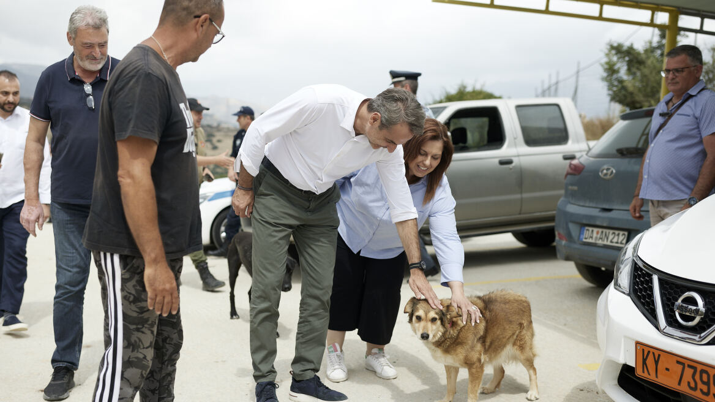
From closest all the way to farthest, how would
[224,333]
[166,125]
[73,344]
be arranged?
[166,125], [73,344], [224,333]

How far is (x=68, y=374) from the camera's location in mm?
3533

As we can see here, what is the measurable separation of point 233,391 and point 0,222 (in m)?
2.60

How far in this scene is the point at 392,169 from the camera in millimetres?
3244

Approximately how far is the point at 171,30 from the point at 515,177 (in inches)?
229

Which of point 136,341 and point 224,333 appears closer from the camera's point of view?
point 136,341

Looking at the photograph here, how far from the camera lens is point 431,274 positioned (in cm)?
650

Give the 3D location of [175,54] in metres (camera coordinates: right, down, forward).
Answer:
(-0.69, -0.55, 2.21)

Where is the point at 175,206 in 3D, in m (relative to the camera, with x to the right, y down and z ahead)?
(-0.68, 0.02, 2.21)

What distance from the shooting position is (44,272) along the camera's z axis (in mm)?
7219

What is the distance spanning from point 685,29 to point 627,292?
4973 mm

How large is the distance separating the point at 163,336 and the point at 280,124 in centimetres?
117

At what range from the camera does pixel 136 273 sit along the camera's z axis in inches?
85.5

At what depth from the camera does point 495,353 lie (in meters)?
3.35

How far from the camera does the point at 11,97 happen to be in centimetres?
489

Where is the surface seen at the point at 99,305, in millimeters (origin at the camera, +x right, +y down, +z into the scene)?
(-2482, 1004, 5645)

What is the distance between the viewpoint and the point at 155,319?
7.39 ft

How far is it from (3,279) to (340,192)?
295 centimetres

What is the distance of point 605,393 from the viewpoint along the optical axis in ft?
8.95

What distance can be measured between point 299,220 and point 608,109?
24.8m

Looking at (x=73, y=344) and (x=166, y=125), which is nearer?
(x=166, y=125)

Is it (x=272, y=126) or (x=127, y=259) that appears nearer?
(x=127, y=259)

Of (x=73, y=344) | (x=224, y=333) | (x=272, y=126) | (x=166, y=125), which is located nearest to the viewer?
(x=166, y=125)
